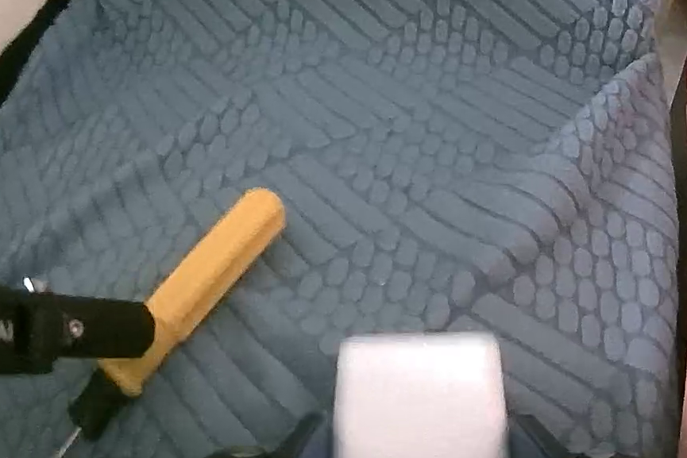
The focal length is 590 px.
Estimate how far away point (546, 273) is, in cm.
23.7
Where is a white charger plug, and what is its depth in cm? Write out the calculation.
Pixel: (419, 425)
Edges: (332, 454), (509, 448)
Size in pixels = sqrt((509 - 332)^2 + (454 - 448)^2) = 177 px
Real size: about 3.6 cm
Distance from the camera = focal length * real size / size in pixels = 590 * 3.6 / 177 = 12.0 cm
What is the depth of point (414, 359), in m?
0.13
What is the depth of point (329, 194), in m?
0.27
